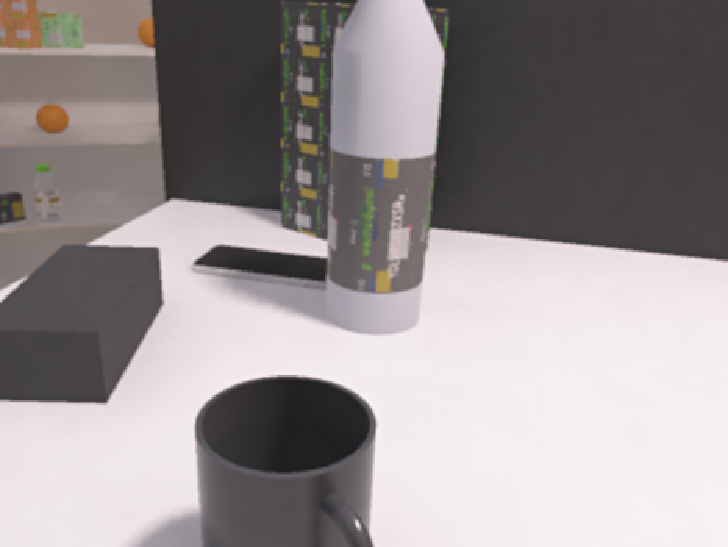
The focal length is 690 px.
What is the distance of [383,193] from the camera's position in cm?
55.4

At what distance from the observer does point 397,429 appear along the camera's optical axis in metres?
0.47

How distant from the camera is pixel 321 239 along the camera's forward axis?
32.93 inches

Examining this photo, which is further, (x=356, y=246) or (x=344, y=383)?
(x=356, y=246)

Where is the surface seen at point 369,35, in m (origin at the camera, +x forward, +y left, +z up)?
(0.521, -0.004, 0.177)

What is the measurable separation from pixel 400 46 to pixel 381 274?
18.0 centimetres

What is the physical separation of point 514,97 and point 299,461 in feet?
1.93

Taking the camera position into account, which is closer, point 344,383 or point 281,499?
point 281,499

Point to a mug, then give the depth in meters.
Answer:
(288, 518), 0.283 meters

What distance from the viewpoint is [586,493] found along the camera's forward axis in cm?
41.5

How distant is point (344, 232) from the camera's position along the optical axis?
0.58m

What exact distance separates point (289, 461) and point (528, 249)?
0.55 m

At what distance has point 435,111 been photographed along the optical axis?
55.5 centimetres

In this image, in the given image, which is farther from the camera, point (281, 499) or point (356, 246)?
point (356, 246)

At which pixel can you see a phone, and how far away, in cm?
(263,266), 72.1 cm

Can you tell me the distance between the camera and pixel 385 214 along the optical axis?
56.1cm

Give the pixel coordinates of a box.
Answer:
(69,325)

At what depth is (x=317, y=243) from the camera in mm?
825

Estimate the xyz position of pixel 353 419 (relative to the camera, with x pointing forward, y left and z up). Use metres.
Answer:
(0.341, 0.005, -0.073)

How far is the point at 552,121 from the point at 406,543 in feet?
1.95
